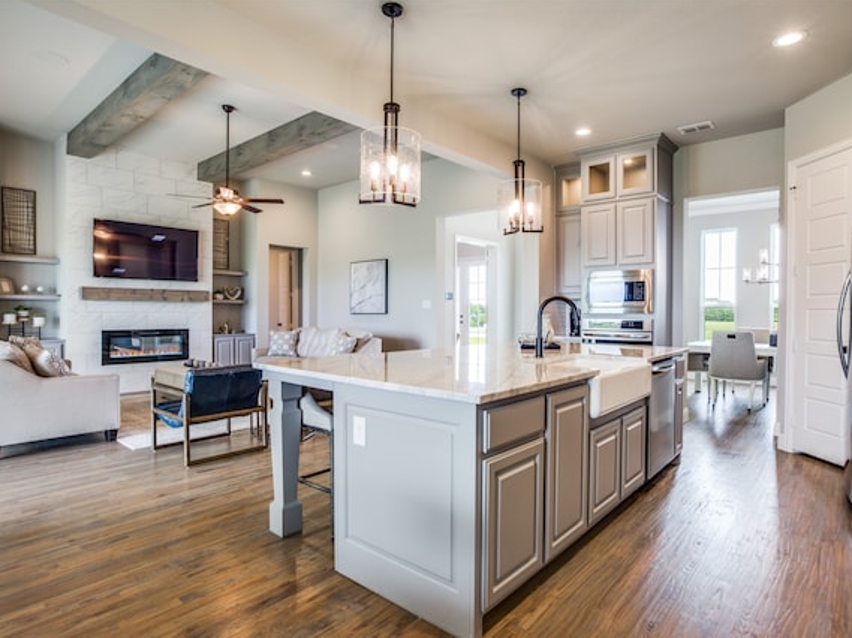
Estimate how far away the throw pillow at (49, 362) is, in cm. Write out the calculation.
Edge pixels: (23, 347), (70, 372)
True span ≈ 43.9 cm
Span in pixels = √((70 − 23)² + (372 − 347)²) = 53 px
Focal length ≈ 500 px
Distance = focal length × true span ÷ span in pixels = 500 × 43.9 ÷ 53 = 414.2 cm
